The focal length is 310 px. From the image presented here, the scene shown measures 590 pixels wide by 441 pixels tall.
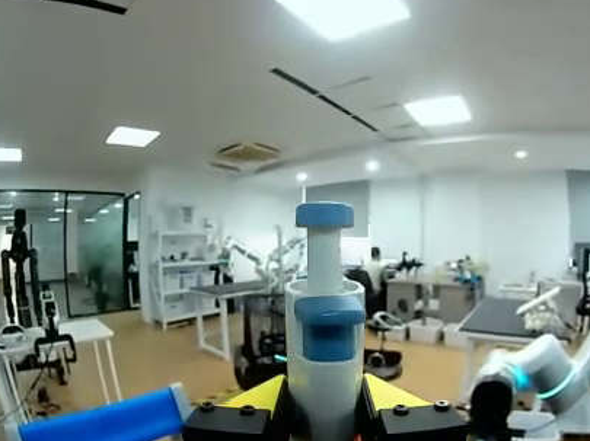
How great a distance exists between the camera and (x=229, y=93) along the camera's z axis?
2684 mm

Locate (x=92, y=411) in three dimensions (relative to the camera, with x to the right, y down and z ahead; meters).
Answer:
(-0.285, 0.241, 0.292)

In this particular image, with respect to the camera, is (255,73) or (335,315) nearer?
(335,315)

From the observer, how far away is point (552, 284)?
3.026 meters

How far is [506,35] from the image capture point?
1.464 metres

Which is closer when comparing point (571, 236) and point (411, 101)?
point (411, 101)

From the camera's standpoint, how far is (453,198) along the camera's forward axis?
474.0 cm

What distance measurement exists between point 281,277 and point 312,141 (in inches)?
78.22

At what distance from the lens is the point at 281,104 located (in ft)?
9.697

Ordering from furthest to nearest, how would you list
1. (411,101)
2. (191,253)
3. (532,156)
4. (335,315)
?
(191,253), (532,156), (411,101), (335,315)

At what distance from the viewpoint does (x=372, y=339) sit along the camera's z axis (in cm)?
365.1

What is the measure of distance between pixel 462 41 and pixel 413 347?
10.673ft

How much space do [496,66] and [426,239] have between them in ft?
11.734

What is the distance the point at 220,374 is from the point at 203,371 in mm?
200

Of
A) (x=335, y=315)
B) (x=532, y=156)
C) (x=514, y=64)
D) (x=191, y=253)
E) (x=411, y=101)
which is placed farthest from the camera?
(x=191, y=253)

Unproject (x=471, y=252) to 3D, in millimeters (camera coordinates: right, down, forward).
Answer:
(2880, 459, 4478)

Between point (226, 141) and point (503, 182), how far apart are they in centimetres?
432.8

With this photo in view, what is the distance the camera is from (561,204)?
11.883ft

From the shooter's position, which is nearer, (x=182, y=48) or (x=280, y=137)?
(x=182, y=48)

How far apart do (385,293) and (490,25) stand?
394.6 centimetres

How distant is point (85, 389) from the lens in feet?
6.665

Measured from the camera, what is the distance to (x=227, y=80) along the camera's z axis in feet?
7.980

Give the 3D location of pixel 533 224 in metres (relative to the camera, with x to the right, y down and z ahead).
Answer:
(3.799, -0.067, 3.898)
